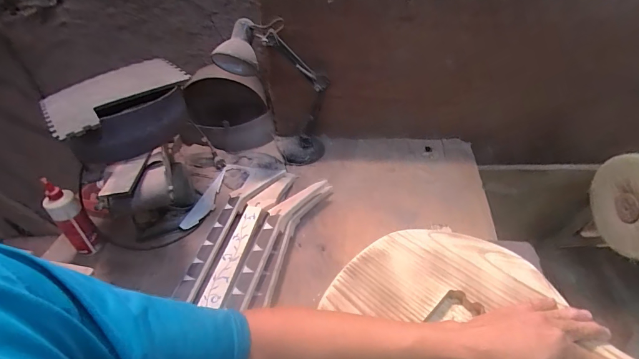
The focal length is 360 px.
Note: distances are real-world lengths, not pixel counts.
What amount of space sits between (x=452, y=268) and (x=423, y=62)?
0.719 m

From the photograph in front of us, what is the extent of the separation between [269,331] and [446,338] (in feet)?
0.592

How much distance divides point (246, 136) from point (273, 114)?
143 millimetres

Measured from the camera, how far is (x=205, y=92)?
1.289m

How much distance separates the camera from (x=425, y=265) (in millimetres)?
493

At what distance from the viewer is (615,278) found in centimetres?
147.5

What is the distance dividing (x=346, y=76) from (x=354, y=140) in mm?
257

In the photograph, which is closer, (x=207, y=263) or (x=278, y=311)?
(x=278, y=311)

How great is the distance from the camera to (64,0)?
44.27 inches

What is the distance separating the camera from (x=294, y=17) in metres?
0.930

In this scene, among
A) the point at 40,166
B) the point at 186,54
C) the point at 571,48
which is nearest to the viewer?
the point at 571,48

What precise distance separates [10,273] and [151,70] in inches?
31.03

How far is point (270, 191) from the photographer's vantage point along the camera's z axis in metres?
1.028

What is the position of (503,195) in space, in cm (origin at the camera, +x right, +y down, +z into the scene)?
(65.2, 5.6, 127.3)

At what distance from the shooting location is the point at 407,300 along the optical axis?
1.491ft

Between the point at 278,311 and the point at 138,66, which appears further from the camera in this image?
the point at 138,66

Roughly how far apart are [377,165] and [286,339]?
828 millimetres

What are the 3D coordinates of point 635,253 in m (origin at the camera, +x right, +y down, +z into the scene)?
(0.778, 0.184, 0.884)

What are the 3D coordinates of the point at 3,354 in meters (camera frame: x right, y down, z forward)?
(-0.170, 0.094, 0.192)

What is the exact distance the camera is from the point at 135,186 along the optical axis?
0.730 meters

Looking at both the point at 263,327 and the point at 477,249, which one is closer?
the point at 263,327

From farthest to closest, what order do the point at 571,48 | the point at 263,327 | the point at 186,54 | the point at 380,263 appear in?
the point at 186,54 > the point at 571,48 > the point at 380,263 > the point at 263,327

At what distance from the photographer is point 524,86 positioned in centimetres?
112.9
